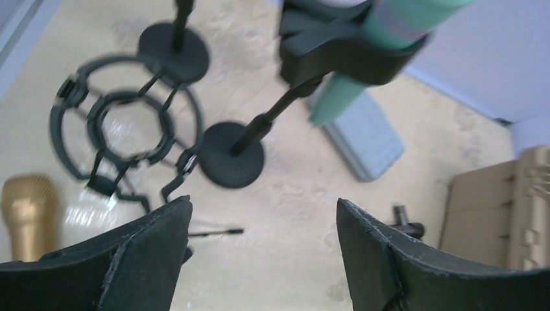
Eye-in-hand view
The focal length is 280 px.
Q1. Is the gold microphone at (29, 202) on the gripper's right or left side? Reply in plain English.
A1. Measured against the claw, the gold microphone at (29, 202) lies left.

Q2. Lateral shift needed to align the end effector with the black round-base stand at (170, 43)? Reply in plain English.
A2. Measured left/right from the fingertips, the black round-base stand at (170, 43) sits 0.160 meters to the left.

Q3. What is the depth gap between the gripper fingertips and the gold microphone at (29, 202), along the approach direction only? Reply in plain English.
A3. The axial distance from the jaws to the gold microphone at (29, 202) is 0.079 meters.

